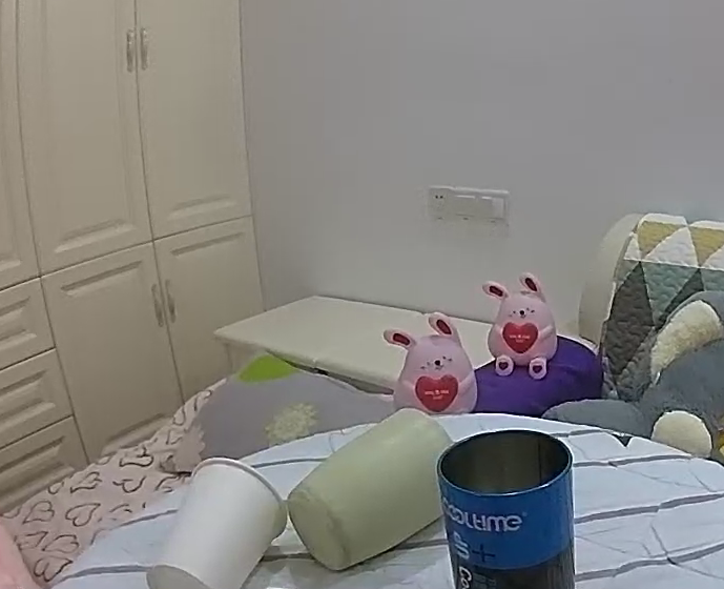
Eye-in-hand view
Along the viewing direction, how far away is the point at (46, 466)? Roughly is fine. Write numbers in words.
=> one hundred eighty-three centimetres
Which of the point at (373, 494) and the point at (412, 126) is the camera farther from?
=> the point at (412, 126)
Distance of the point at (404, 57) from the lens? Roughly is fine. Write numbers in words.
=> one hundred sixty-two centimetres
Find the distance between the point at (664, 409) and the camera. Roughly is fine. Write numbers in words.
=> eighty-eight centimetres
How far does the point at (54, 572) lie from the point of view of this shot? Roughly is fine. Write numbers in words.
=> one hundred nine centimetres
